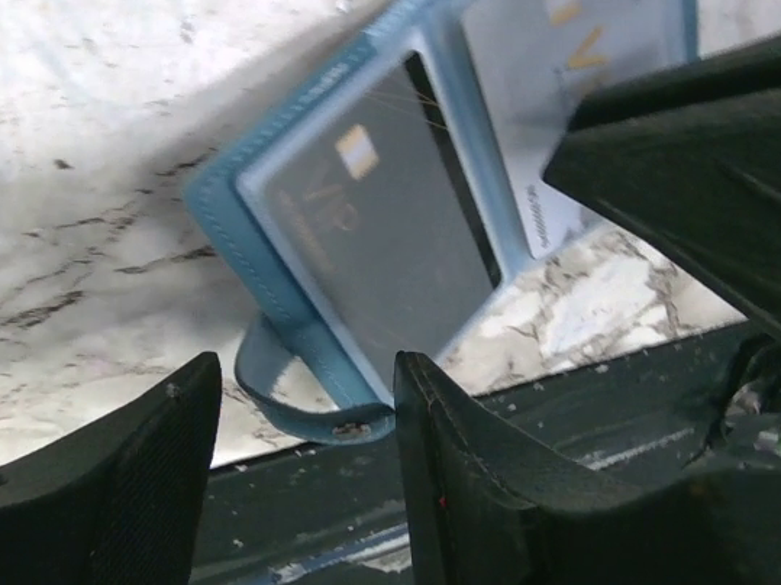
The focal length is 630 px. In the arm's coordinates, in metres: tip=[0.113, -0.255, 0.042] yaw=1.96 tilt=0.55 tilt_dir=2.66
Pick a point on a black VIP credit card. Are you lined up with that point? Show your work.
Black VIP credit card: pixel (370, 203)
Going straight down, the gripper lands at: (280, 324)
Offset right in the image: about 0.026 m
Offset up in the image: about 0.028 m
Image right, in the arm's axes = (cos(yaw), sin(yaw)) = (cos(1.96), sin(1.96)) = (-0.379, 0.925)
Image up, in the arm's axes = (-sin(yaw), cos(yaw)) = (-0.925, -0.379)
Move = offset right * image right + offset up * image up = 0.026 * (-0.379, 0.925) + 0.028 * (-0.925, -0.379) = (-0.036, 0.013) m
New position = tip + move = (0.113, -0.255) + (-0.036, 0.013) = (0.077, -0.242) m
Distance to move = sqrt((-0.036)^2 + 0.013^2) = 0.038 m
Lined up (within 0.02 m)? 0.038 >= 0.02, so no
